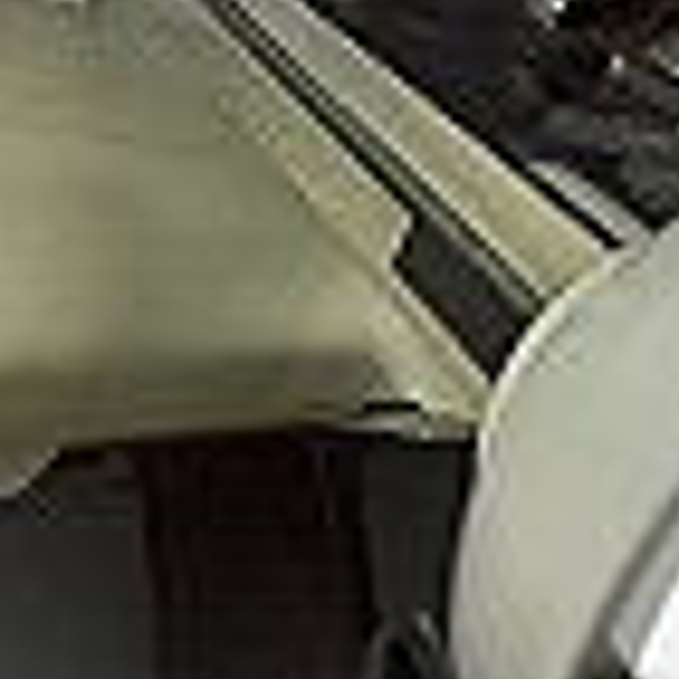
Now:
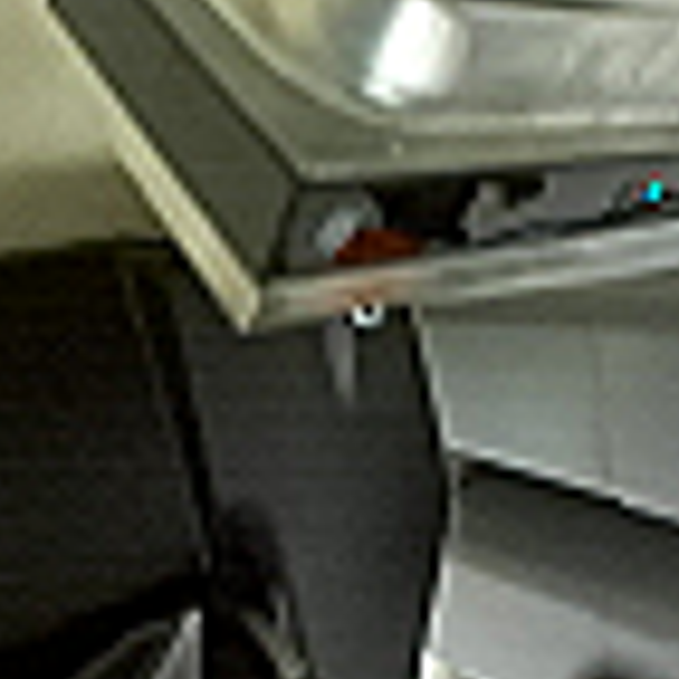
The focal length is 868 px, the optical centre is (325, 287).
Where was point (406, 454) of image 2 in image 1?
hidden
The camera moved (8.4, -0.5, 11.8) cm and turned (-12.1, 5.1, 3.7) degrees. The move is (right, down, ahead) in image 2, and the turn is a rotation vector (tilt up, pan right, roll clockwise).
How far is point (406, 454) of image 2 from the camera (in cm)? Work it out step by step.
Same point in image 1: hidden, so can't triangulate
Depth by eye ≈ 72.5 cm
